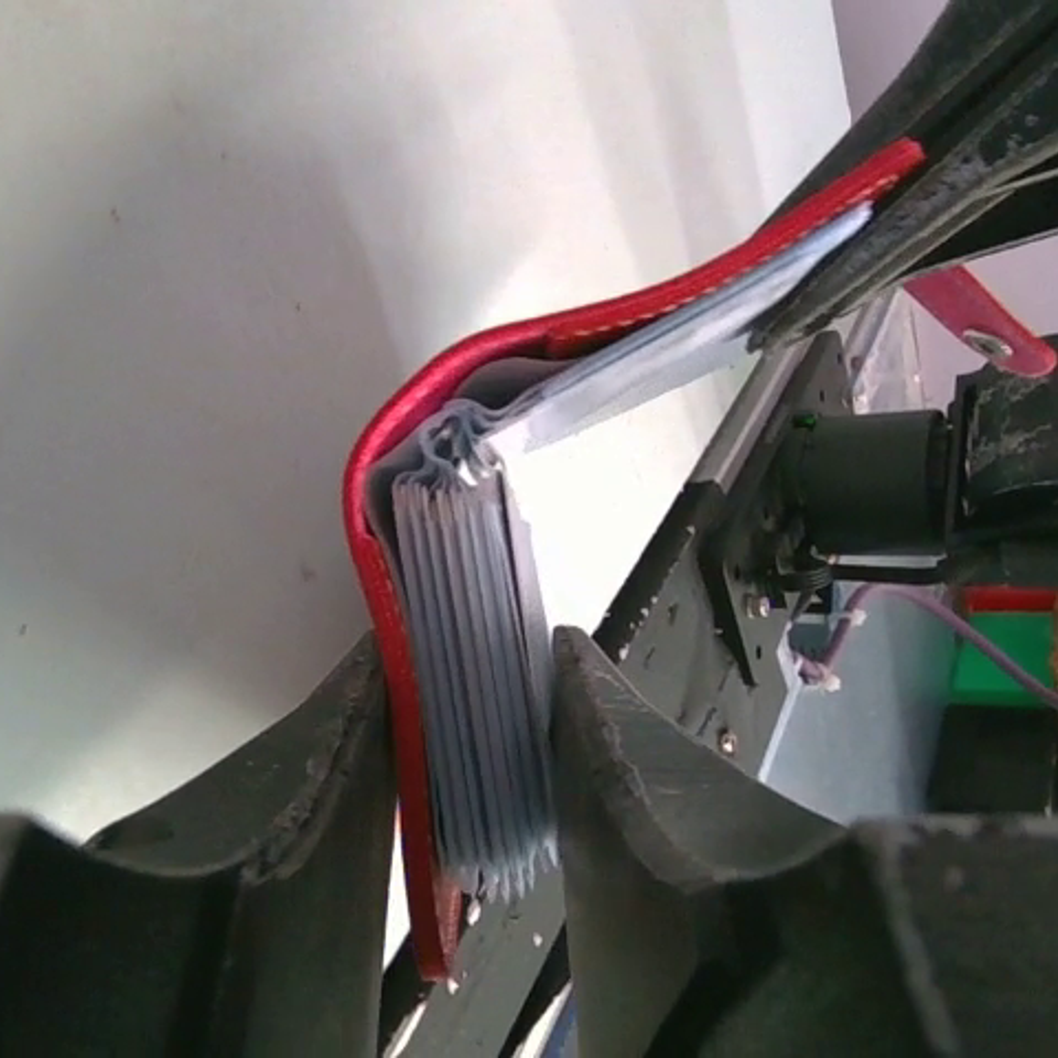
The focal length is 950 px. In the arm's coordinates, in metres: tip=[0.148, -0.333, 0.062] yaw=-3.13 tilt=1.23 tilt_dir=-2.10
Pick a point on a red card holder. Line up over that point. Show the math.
Red card holder: at (574, 331)
Spot straight below the gripper: (241, 638)
Gap right in the picture: about -0.016 m (as if seen from straight overhead; perspective puts the point's pixel right of the landing spot)
Gap up in the picture: about 0.042 m
Picture right, in the arm's axes = (cos(yaw), sin(yaw)) = (cos(-3.13), sin(-3.13)) = (-1.000, -0.012)
Picture up, in the arm's axes = (-sin(yaw), cos(yaw)) = (0.012, -1.000)
Move = gap right * picture right + gap up * picture up = -0.016 * (-1.000, -0.012) + 0.042 * (0.012, -1.000) = (0.017, -0.042) m
New position = tip + move = (0.148, -0.333) + (0.017, -0.042) = (0.165, -0.375) m
Length of the move = sqrt(0.017^2 + (-0.042)^2) = 0.045 m
Lined up already (within 0.02 m)? 0.045 >= 0.02, so no
